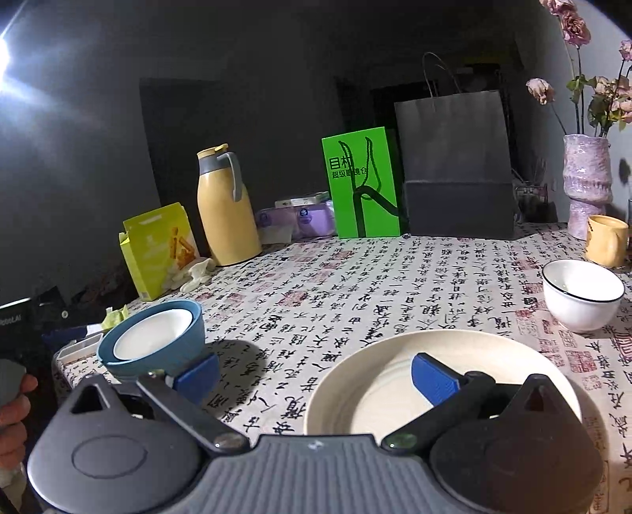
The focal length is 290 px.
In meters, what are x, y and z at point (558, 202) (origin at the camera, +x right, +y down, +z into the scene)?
(1.582, -0.543, 1.381)

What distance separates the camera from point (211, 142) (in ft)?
10.349

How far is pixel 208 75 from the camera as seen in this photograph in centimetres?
276.6

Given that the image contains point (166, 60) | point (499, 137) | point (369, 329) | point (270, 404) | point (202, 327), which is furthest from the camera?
point (166, 60)

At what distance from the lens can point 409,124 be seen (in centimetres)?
59.3

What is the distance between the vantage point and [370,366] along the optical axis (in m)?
0.260

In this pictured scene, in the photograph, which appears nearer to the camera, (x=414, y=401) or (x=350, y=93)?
(x=414, y=401)

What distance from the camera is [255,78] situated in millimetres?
2679

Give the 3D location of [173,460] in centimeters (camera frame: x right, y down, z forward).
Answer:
(-2.9, 3.6, 4.7)

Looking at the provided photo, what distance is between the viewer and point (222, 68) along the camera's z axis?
2.703 metres

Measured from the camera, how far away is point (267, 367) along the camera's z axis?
0.335m

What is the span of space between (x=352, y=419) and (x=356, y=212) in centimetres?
61.2

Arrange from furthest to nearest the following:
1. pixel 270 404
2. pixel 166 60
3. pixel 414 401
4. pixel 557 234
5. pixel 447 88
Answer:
pixel 447 88, pixel 166 60, pixel 557 234, pixel 270 404, pixel 414 401

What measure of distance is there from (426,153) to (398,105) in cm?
13.8

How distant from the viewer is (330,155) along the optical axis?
28.17 inches

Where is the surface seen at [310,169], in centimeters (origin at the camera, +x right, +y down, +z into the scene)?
(-7.0, -123.9, 296.1)

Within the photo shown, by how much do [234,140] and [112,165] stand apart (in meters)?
1.473

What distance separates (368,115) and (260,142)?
1.901 metres

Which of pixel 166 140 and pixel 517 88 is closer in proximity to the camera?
pixel 517 88

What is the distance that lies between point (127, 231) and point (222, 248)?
10.34 inches

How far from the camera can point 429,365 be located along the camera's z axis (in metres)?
0.121

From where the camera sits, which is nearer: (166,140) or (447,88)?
(166,140)

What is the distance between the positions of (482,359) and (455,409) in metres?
0.207
